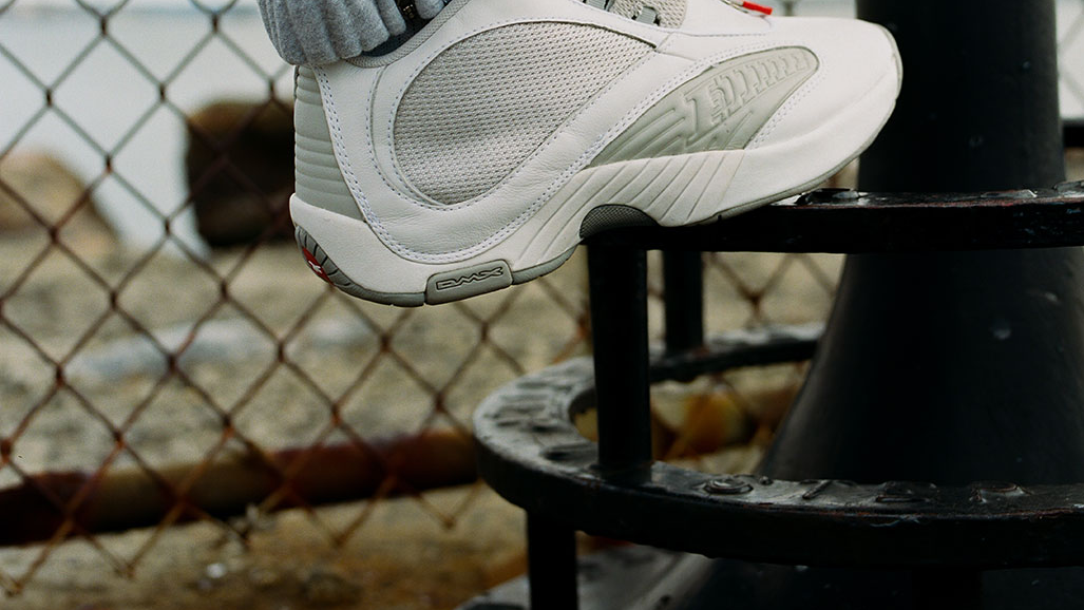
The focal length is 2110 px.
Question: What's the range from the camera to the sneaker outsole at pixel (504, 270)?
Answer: Maybe 101.4 centimetres.

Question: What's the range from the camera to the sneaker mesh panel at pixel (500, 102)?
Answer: Maybe 102.1 centimetres.

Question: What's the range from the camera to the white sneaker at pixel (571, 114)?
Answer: Maybe 103.1 centimetres.

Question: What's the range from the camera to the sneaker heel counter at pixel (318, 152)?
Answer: Maybe 103.0 centimetres.

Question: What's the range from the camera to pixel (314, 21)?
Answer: Maybe 100.0 centimetres.

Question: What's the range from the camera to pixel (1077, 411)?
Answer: Maybe 117.3 centimetres.

